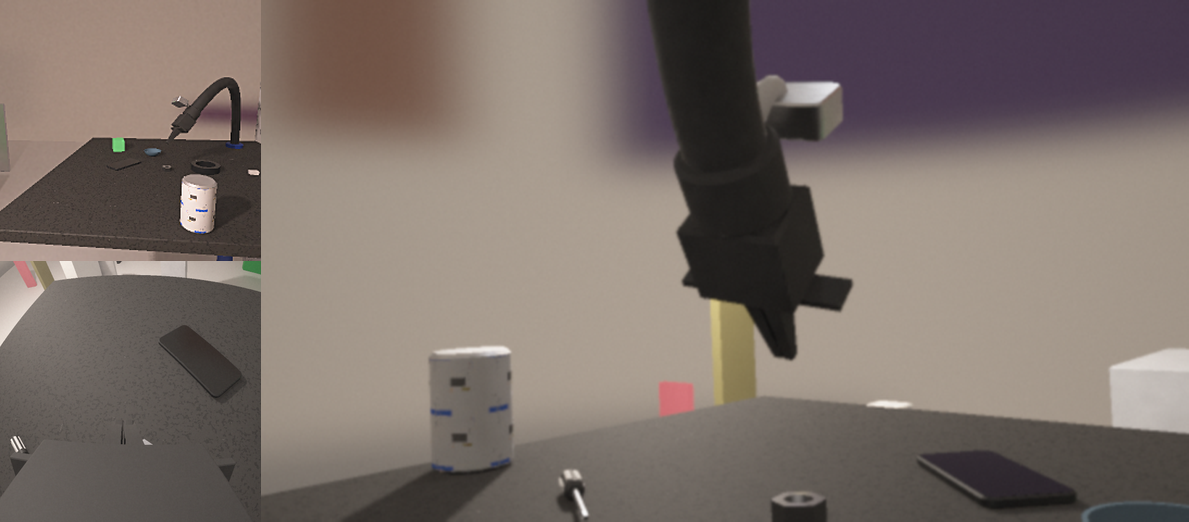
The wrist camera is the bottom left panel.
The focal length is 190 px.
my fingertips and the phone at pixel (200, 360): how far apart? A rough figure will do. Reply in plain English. Close to 20 centimeters.
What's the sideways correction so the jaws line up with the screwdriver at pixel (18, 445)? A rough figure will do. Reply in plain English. Around 17 centimeters to the left.
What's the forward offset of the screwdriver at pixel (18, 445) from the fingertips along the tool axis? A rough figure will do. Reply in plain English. I'd say 9 centimeters.
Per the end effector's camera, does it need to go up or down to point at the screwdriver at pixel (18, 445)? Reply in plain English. Down, in the image.
